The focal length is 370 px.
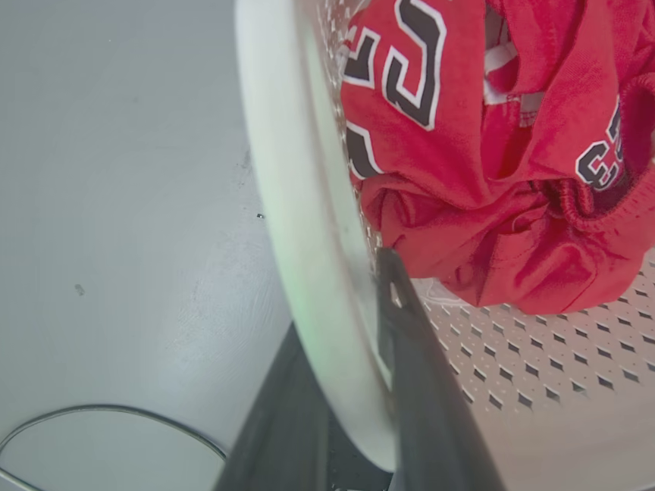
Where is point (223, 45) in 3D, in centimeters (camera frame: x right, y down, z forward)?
(-11.8, -22.8, 42.9)

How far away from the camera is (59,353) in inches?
19.71

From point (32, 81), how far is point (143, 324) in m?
0.31

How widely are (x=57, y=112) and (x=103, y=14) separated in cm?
12.3

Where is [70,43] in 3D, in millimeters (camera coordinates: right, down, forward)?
(-290, -229, 435)

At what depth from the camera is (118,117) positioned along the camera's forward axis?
0.45m

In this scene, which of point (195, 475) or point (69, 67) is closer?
point (69, 67)

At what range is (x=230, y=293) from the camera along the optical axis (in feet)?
1.57

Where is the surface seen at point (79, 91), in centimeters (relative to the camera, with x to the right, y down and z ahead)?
(-28.4, -17.7, 44.5)

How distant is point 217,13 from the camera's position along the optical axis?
1.387 ft

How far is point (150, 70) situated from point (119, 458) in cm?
50.2

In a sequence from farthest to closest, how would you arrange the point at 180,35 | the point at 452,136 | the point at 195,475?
the point at 195,475
the point at 180,35
the point at 452,136

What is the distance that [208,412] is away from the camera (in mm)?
512

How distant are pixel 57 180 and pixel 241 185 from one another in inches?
8.53

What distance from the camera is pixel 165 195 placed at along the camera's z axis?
0.46 m

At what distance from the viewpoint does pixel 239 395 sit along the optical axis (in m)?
0.50

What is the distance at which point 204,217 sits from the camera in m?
0.46

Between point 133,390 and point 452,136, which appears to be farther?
point 133,390

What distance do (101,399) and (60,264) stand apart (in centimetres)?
18.4

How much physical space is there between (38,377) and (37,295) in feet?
0.37

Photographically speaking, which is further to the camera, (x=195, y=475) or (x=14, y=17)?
(x=195, y=475)

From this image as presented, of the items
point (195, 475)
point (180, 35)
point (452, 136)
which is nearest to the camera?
point (452, 136)

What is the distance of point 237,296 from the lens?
0.48m
